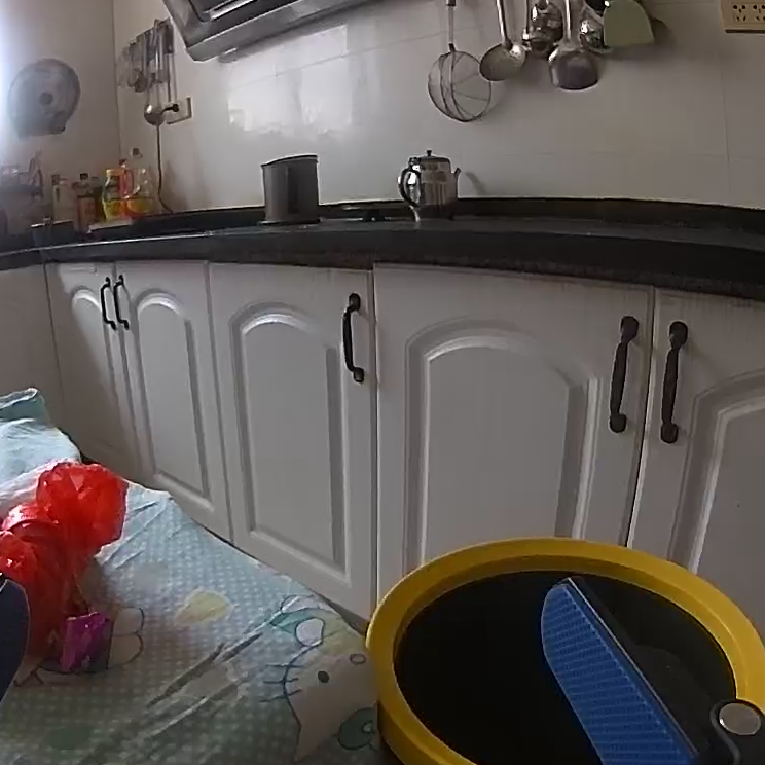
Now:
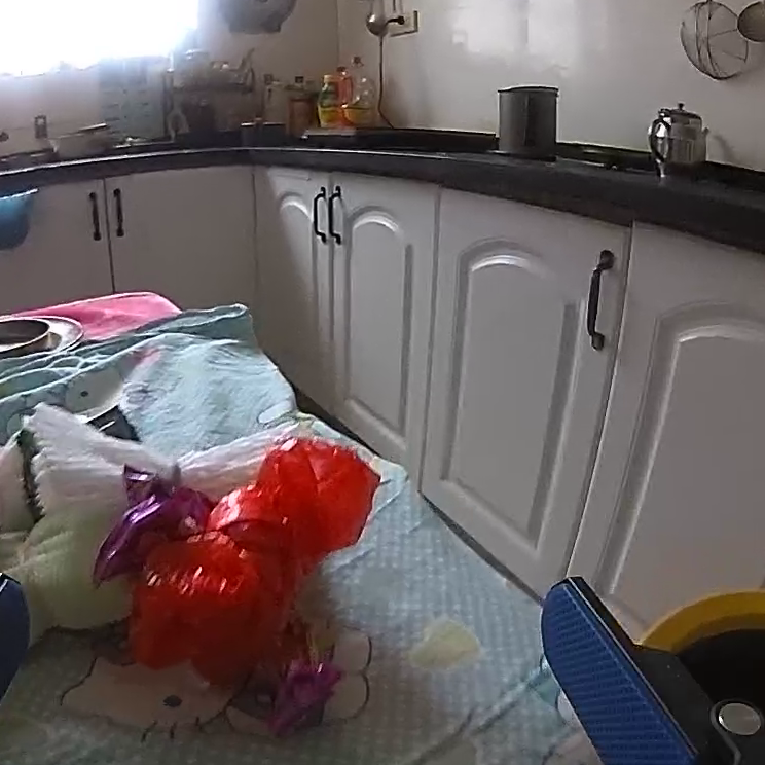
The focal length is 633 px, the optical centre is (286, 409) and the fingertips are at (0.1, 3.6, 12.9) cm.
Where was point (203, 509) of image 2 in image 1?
out of view
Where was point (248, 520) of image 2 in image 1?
[27, 521]
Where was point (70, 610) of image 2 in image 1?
out of view
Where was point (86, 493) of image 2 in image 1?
out of view
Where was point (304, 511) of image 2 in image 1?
[71, 515]
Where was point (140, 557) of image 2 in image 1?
out of view
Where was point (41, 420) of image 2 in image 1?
out of view
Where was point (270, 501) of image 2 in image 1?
[45, 510]
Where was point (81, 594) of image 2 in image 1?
out of view
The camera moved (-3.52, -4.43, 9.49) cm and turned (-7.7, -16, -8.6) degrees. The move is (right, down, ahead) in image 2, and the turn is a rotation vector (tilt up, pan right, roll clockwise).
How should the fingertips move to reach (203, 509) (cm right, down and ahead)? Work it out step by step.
Match in image 1: out of view, so can't triangulate
Depth: about 27.8 cm
Right of the camera = (x - centre x) * depth / focal length = (203 - 286) * 27.8 / 633 = -3.6 cm
Down from the camera = (y - centre y) * depth / focal length = (509 - 409) * 27.8 / 633 = 4.4 cm
From the fingertips = (right, down, depth) - fingertips = (-3.6, 4.4, 27.8) - (0.1, 3.6, 12.9) = (-3.7, 0.8, 14.9) cm
Between the fingers? no
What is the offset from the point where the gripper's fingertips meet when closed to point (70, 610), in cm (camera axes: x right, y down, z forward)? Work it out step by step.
Match in image 1: out of view, so can't triangulate
Depth: about 26.0 cm
Right of the camera: about -9.6 cm
Down from the camera: about 8.9 cm
From the fingertips = (right, down, depth) - fingertips = (-9.6, 8.9, 26.0) - (0.1, 3.6, 12.9) = (-9.7, 5.3, 13.1) cm
Between the fingers? no
